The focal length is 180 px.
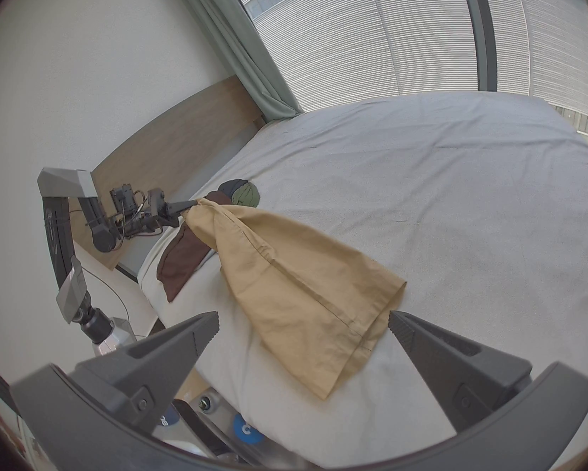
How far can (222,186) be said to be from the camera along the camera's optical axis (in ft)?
2.44

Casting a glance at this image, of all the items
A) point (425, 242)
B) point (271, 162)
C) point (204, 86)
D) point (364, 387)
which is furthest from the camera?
point (204, 86)

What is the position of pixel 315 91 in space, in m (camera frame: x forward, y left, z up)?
(1.075, -0.148, 1.017)

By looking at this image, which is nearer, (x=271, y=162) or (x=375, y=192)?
(x=375, y=192)

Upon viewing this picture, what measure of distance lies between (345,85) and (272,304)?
135.1 cm

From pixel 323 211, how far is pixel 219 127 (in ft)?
3.53

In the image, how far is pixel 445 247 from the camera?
0.886 feet

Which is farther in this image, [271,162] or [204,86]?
[204,86]

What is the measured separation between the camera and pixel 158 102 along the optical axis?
77.8cm

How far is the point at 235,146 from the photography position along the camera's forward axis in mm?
1217

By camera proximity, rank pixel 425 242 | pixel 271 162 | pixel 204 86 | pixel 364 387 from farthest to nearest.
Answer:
pixel 204 86 > pixel 271 162 > pixel 425 242 > pixel 364 387

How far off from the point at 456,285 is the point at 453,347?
270 millimetres

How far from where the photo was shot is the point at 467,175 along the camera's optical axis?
32.3 cm

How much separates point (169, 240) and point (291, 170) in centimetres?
64.4

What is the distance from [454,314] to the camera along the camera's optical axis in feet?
0.68

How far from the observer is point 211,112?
1.01 metres

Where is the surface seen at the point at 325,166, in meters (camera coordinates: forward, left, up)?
(0.594, -0.105, 0.233)

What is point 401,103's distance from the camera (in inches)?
27.40

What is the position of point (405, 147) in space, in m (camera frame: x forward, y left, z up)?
(0.479, -0.352, 0.271)

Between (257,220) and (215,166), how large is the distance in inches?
38.19

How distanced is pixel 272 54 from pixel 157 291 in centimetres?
154.5

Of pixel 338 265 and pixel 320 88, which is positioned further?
pixel 320 88

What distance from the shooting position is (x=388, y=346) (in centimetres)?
23.3
